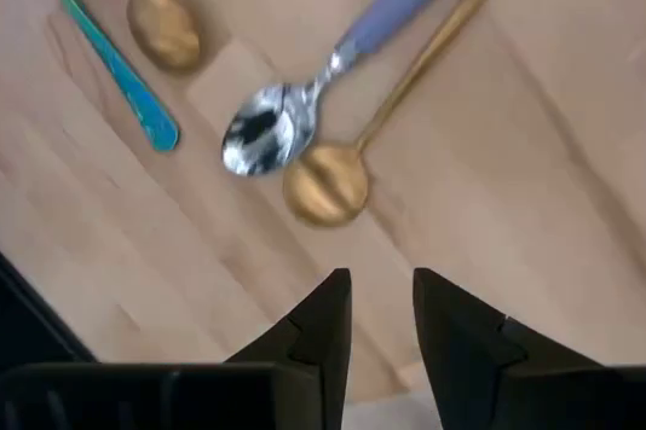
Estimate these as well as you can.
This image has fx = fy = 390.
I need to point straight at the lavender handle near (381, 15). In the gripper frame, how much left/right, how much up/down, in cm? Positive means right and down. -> (0.2, -7.6)
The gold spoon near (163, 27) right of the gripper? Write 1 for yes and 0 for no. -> 0
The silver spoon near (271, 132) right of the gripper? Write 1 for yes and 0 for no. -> 0
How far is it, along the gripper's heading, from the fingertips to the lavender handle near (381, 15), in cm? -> 8.2
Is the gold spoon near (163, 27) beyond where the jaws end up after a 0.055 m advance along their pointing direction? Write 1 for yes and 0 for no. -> 1
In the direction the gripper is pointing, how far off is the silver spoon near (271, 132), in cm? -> 8.5
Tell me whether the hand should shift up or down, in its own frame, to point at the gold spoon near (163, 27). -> up
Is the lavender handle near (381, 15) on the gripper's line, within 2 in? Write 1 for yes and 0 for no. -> 0
